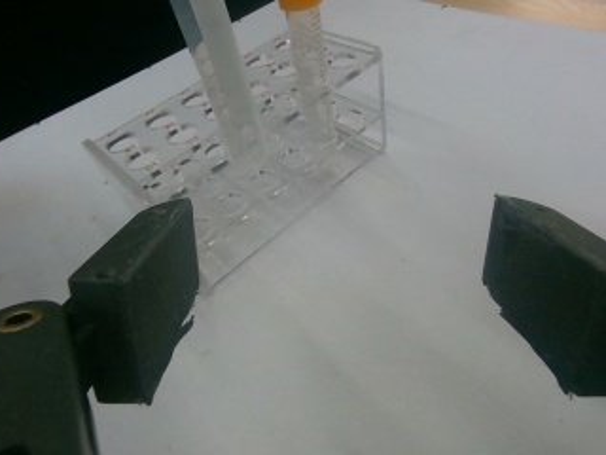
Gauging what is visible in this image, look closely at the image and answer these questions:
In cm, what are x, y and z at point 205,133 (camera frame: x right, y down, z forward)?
(-5.0, -4.8, 21.2)

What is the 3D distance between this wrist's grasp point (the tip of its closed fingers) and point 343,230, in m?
0.132

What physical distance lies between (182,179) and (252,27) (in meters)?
0.347

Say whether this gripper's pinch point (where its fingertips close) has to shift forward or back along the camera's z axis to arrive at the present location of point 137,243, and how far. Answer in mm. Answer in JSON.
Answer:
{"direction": "back", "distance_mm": 32}

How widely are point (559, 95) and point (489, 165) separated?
0.302ft

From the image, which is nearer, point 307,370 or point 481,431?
point 481,431

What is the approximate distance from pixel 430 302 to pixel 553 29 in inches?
11.74

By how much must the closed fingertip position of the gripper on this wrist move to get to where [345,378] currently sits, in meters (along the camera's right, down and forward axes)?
(0.008, 0.062, 0.074)

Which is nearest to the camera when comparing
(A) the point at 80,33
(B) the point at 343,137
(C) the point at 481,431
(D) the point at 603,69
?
(C) the point at 481,431

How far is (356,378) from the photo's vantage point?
0.185 m

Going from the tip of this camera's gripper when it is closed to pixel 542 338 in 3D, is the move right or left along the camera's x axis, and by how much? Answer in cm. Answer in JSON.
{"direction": "right", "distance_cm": 3.7}

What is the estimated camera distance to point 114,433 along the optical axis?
190mm

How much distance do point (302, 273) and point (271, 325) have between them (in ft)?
0.110

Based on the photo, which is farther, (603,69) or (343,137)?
(603,69)

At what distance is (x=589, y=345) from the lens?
0.071m

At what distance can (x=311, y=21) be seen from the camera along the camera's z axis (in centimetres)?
19.6

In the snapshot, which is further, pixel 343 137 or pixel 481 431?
pixel 343 137

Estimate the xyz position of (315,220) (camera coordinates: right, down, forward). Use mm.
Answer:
(8, -4, 253)

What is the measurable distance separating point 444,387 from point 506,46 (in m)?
0.303

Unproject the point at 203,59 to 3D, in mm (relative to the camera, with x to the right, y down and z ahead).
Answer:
(-43, -72, 178)

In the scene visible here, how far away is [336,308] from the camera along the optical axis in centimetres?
21.1

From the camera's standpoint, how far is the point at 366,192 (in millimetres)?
261

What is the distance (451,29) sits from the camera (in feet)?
1.250

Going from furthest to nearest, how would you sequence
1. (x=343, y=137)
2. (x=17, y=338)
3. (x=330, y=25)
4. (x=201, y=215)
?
(x=330, y=25), (x=343, y=137), (x=201, y=215), (x=17, y=338)

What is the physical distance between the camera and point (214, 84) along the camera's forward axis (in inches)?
7.31

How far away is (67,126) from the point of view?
15.40 inches

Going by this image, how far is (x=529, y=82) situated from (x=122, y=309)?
1.099 feet
